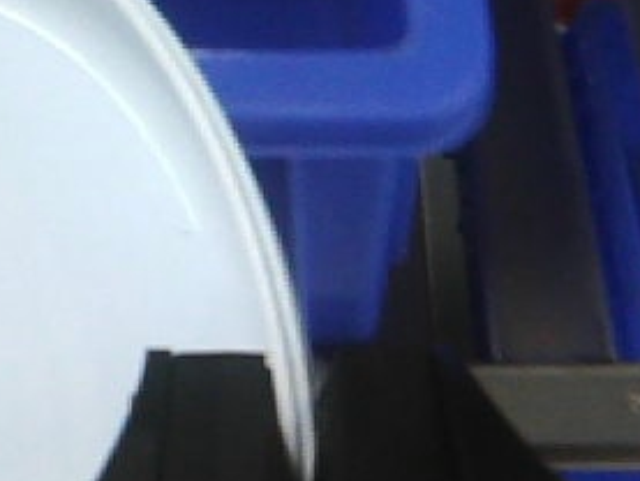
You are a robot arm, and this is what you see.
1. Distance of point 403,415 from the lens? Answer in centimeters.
roughly 10.1 cm
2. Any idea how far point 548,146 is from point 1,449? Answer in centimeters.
roughly 30.3 cm
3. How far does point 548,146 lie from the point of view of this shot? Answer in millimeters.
roughly 416 mm
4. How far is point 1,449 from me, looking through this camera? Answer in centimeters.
roughly 14.6 cm
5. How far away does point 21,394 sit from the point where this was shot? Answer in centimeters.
roughly 14.6 cm
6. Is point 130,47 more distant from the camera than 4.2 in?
yes
